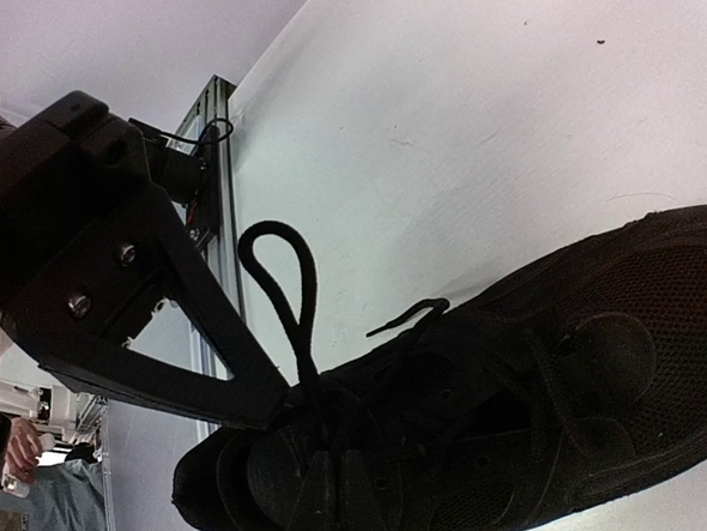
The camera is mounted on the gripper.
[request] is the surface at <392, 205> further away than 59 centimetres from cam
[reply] nope
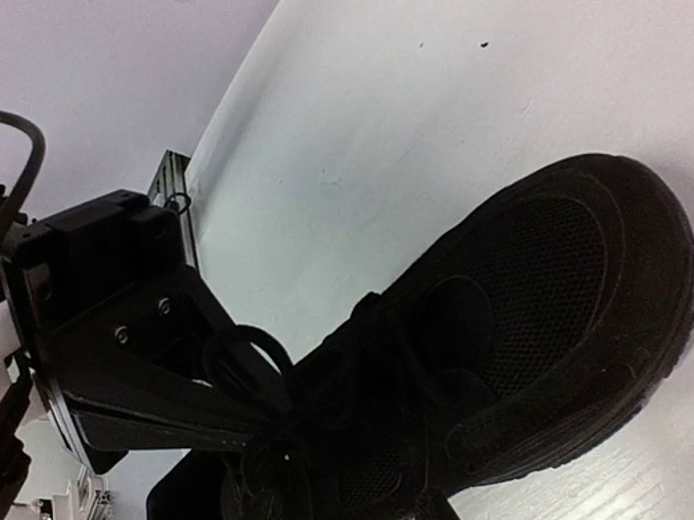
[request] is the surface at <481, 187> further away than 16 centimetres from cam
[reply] yep
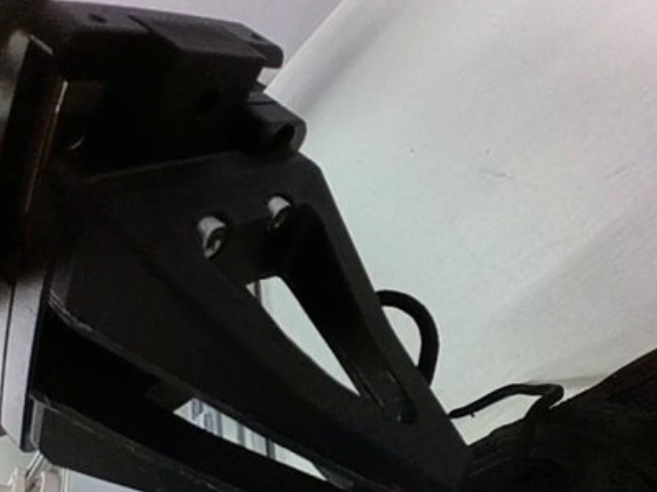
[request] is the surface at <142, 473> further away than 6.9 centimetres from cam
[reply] yep
